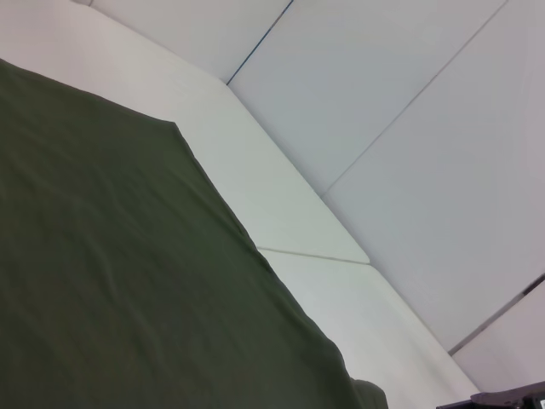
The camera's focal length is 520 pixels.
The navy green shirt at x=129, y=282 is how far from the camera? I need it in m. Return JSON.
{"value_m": 0.420}
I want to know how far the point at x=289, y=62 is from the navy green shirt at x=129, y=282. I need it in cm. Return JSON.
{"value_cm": 83.0}
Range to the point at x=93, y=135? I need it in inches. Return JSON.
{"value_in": 22.1}
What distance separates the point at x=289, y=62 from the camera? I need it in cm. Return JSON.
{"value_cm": 114.1}
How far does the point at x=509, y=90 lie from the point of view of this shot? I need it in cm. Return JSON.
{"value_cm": 86.8}
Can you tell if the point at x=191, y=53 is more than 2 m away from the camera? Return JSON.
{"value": false}
